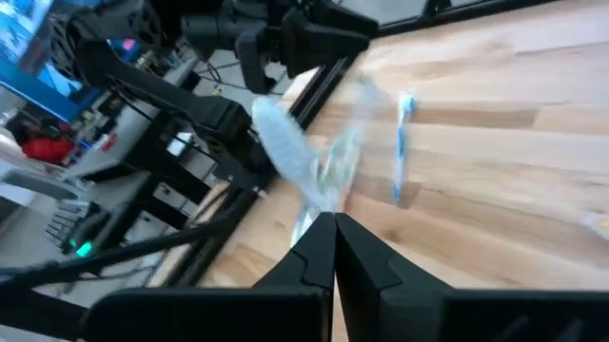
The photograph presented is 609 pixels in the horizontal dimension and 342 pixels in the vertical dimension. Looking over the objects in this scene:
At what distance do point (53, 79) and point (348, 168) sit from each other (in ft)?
3.529

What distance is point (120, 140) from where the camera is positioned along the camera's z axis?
98.8 centimetres

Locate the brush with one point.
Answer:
(285, 152)

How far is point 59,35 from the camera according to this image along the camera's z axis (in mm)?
438

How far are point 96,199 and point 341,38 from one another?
102.1cm

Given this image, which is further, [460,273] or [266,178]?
[266,178]

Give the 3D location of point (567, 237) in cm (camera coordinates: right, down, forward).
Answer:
(22.2, 5.5, 25.8)

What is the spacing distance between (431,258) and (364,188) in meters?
0.139

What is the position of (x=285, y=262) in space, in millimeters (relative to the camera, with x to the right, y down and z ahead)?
(-4, 20, 69)

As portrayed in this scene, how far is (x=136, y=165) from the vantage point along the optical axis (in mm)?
872

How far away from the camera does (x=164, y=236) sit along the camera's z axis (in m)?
0.490

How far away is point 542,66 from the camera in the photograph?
371 mm

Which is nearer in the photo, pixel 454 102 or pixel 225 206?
pixel 454 102

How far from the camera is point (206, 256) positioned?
536mm

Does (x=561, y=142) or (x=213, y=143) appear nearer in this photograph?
(x=561, y=142)

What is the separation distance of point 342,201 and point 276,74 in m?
0.214

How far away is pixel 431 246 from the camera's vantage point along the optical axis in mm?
324

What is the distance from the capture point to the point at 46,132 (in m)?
3.404
